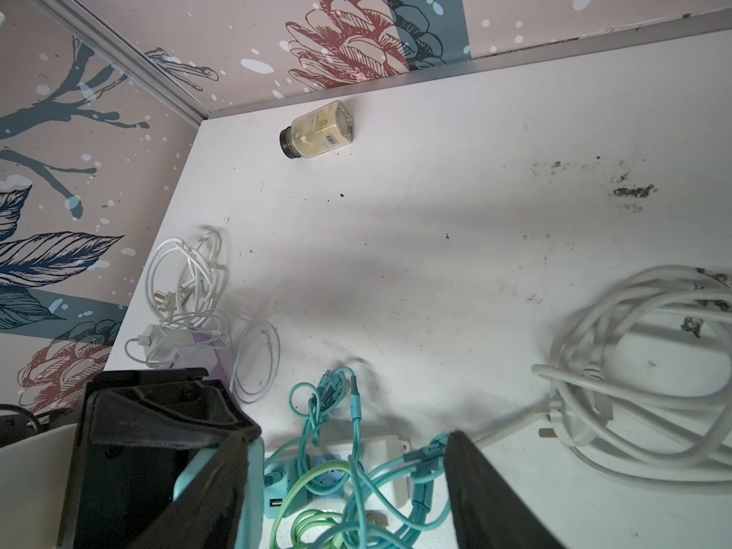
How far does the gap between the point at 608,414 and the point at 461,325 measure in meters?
0.119

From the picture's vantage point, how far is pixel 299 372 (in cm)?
37.9

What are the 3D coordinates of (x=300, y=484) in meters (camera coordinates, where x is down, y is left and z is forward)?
(0.164, 0.056, 0.257)

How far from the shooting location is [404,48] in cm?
42.6

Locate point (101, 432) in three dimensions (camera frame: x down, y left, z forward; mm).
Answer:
(69, 124, 137)

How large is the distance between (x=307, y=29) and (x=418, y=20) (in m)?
0.168

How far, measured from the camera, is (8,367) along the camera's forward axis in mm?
532

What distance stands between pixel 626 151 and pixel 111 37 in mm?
834

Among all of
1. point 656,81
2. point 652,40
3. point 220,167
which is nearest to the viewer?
point 656,81

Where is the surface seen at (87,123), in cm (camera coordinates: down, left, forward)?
(-28.0, 55.1, 56.8)

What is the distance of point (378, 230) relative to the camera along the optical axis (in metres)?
0.380

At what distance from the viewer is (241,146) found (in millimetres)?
578

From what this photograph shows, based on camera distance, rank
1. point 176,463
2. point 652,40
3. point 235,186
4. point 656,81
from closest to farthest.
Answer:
point 176,463 < point 656,81 < point 652,40 < point 235,186

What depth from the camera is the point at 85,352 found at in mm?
626

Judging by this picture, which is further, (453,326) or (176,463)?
(453,326)

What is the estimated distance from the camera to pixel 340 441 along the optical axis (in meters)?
0.313

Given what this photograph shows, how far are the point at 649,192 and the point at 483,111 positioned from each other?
17.5 centimetres

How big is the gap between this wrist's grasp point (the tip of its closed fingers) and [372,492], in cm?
20.8

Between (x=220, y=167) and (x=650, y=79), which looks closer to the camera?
(x=650, y=79)

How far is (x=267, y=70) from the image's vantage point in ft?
1.776

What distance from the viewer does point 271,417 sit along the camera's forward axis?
0.381 meters

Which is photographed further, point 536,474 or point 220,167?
point 220,167

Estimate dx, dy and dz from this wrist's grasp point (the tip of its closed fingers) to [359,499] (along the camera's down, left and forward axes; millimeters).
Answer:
(113, -1, 144)

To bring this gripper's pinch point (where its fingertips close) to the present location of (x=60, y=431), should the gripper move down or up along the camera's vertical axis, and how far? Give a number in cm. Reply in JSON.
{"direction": "down", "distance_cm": 2.4}

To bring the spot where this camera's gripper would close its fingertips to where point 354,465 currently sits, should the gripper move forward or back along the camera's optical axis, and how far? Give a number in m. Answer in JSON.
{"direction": "forward", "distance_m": 0.168}

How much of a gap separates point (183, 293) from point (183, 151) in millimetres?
396

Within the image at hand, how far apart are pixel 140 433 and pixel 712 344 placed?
35.4cm
